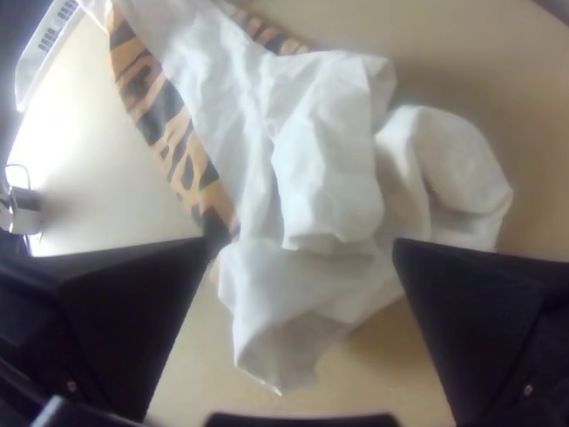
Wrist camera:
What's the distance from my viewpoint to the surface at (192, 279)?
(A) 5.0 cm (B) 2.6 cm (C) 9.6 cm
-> C
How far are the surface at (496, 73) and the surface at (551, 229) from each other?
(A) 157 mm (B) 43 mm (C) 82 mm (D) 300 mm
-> A
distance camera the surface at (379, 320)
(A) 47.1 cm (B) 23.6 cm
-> B
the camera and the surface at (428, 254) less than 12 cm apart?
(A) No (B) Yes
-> B
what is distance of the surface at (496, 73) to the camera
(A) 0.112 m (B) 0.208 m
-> B
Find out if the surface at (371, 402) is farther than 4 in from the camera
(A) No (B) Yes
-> B
